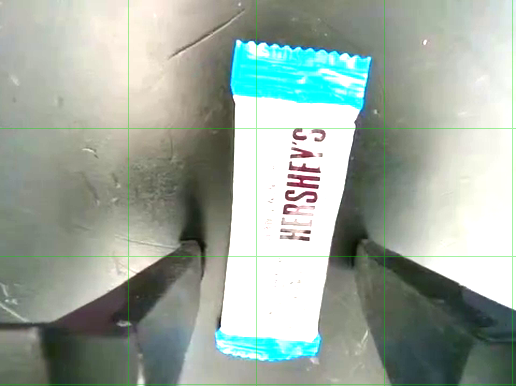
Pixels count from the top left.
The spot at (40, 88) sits 8.4 cm from the camera.
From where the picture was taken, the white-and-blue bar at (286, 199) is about 9.0 cm away.
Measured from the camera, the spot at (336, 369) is 12.0 cm away.
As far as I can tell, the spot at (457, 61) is 8.8 cm from the camera.
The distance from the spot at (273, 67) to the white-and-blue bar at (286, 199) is 3.2 cm.
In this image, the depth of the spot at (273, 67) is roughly 8.0 cm.
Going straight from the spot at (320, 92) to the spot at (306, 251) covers 4.1 cm.
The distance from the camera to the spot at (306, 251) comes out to 9.5 cm.
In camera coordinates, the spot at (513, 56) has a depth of 8.9 cm.
